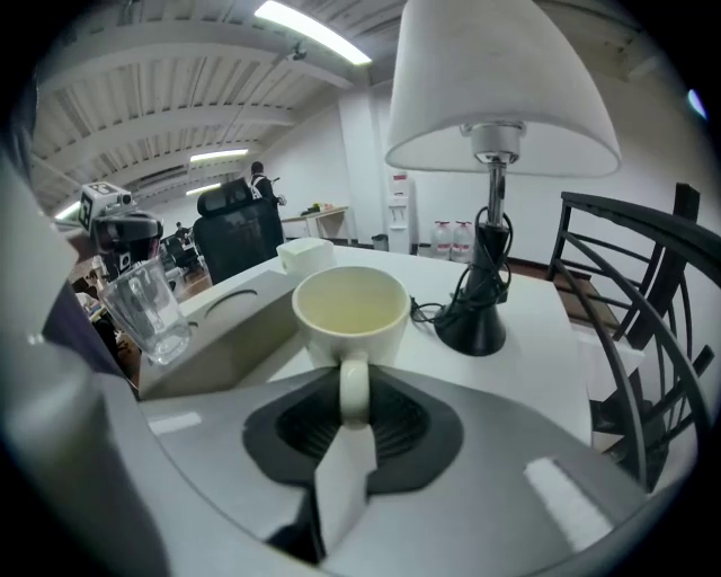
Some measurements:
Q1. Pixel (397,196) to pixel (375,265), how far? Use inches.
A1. 76.1 in.

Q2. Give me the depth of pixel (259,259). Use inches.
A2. 34.5 in.

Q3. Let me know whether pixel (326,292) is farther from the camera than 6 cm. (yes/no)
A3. Yes.

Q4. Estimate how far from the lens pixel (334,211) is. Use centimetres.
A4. 270.6 cm.

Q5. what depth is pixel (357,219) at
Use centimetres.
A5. 266.8 cm.

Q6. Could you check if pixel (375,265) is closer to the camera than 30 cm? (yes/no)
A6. No.

